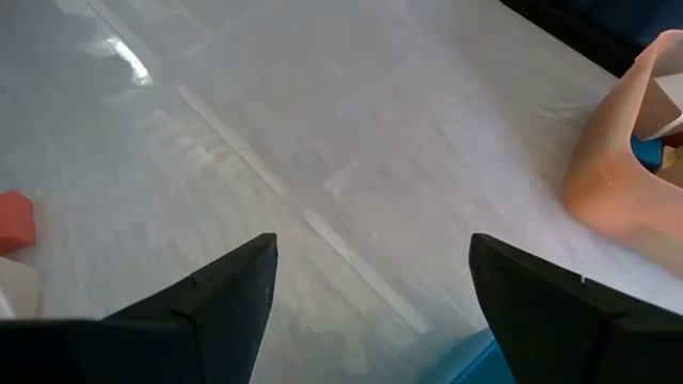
Prompt: How far should you strafe to line up with the red block near 17,225? Round it. Write numbers in words.
Response: left nineteen centimetres

Prompt: Tell me whether the jaws would still fall short of the red block near 17,225 once pushed 5 centimetres along their axis. Reply YES or NO.
Response: YES

